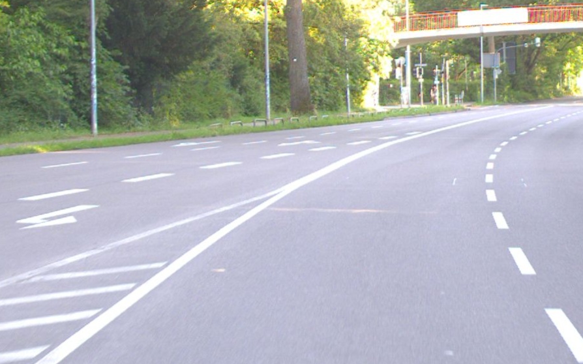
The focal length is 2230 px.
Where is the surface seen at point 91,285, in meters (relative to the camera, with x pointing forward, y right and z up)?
(17.92, -1.59, -0.82)

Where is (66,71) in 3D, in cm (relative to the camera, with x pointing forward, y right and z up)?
(6919, -692, 339)

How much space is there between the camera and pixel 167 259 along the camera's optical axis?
20305mm

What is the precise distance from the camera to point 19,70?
2555 inches

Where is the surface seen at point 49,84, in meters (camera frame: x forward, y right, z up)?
(67.11, -7.23, 2.89)

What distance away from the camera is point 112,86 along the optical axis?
7514 centimetres

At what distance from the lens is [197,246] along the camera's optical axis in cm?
2216

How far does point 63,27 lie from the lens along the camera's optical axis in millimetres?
70120

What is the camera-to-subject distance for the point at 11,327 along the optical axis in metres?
14.9

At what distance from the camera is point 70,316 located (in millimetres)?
15574

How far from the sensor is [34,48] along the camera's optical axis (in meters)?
63.9

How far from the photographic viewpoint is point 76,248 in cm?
2193
